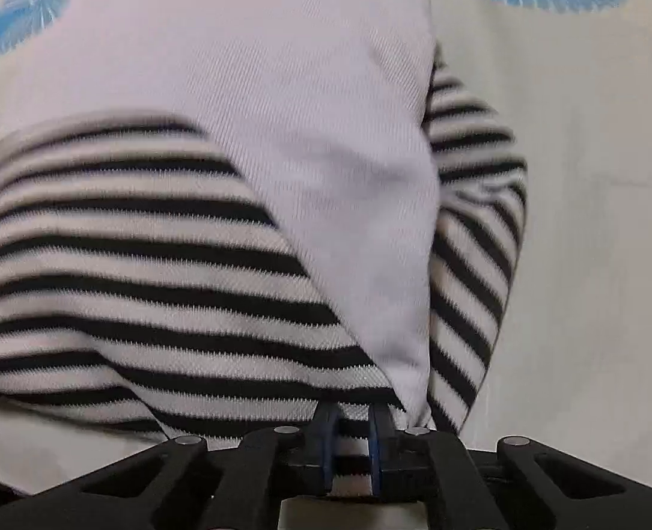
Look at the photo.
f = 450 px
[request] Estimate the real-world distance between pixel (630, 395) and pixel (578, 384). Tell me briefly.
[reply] Straight line: 2.9 centimetres.
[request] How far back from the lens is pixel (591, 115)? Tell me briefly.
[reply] About 24.4 centimetres.
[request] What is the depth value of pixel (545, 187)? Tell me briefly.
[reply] Approximately 22.2 centimetres.
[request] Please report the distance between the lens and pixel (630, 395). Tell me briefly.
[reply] Depth: 16.8 centimetres.
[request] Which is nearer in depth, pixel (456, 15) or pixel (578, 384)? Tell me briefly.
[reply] Pretty sure it's pixel (578, 384).
